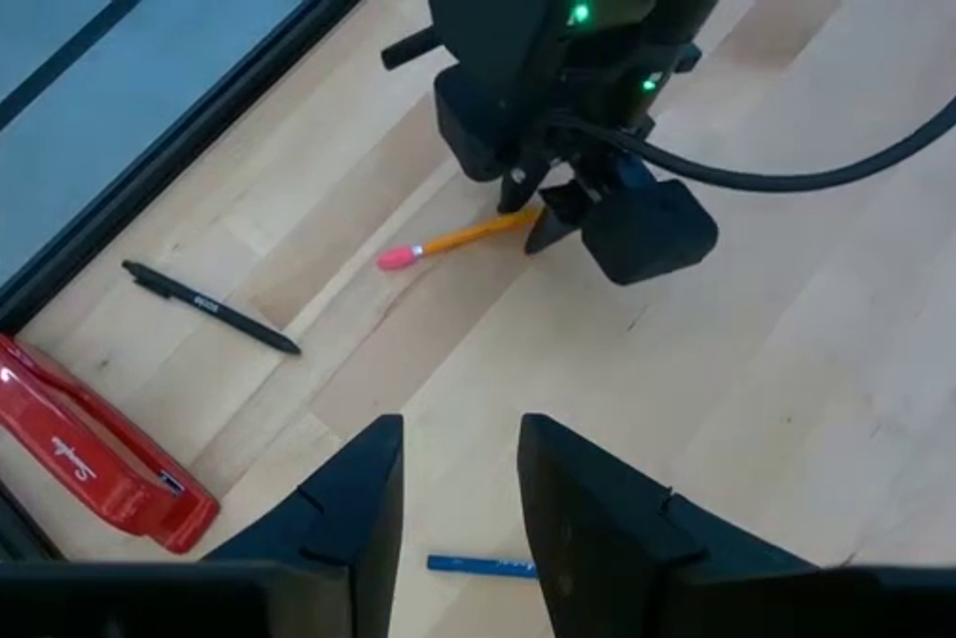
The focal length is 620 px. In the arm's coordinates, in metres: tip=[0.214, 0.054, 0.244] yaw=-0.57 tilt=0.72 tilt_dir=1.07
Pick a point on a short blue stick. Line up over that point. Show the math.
Short blue stick: pixel (483, 565)
Spot straight below the gripper: (452, 542)
Error right in the image ≈ 0.018 m
Error up in the image ≈ -0.013 m
Image right, in the arm's axes = (cos(yaw), sin(yaw)) = (cos(-0.57), sin(-0.57)) = (0.842, -0.540)
Image up, in the arm's axes = (-sin(yaw), cos(yaw)) = (0.540, 0.842)
Move = error right * image right + error up * image up = 0.018 * (0.842, -0.540) + (-0.013) * (0.540, 0.842) = (0.008, -0.021) m
Target = tip + move = (0.214, 0.054) + (0.008, -0.021) = (0.222, 0.033) m
Length of the move = sqrt(0.008^2 + (-0.021)^2) = 0.022 m
Already lined up (within 0.02 m)? 0.022 >= 0.02, so no
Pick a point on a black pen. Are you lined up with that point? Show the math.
Black pen: pixel (212, 301)
Spot straight below the gripper: (452, 542)
Error right in the image ≈ -0.155 m
Error up in the image ≈ 0.155 m
Image right, in the arm's axes = (cos(yaw), sin(yaw)) = (cos(-0.57), sin(-0.57)) = (0.842, -0.540)
Image up, in the arm's axes = (-sin(yaw), cos(yaw)) = (0.540, 0.842)
Move = error right * image right + error up * image up = -0.155 * (0.842, -0.540) + 0.155 * (0.540, 0.842) = (-0.047, 0.214) m
Target = tip + move = (0.214, 0.054) + (-0.047, 0.214) = (0.167, 0.268) m
Length of the move = sqrt((-0.047)^2 + 0.214^2) = 0.219 m
Lined up (within 0.02 m)? 0.219 >= 0.02, so no
